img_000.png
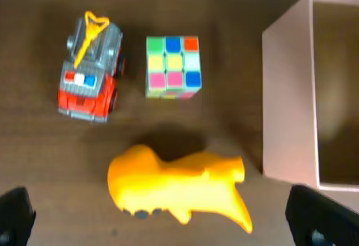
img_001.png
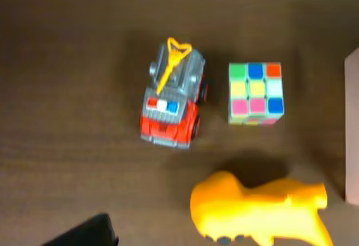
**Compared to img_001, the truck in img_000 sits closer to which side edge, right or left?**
Left.

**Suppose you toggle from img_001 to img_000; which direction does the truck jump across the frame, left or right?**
Left.

